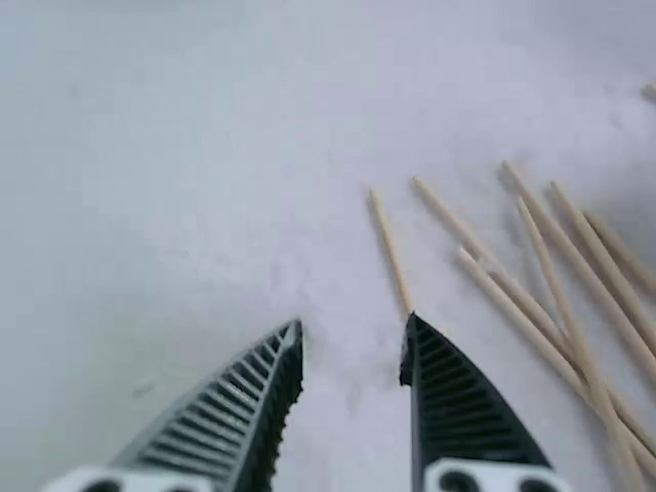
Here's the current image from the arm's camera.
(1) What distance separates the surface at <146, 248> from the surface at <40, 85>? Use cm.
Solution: ~18 cm
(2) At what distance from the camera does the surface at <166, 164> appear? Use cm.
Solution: ~30 cm
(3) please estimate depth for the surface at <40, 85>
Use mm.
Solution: ~353 mm
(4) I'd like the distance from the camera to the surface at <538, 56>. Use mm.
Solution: ~264 mm
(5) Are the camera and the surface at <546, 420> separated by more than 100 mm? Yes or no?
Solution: yes
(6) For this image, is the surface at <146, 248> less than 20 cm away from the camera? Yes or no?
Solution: no
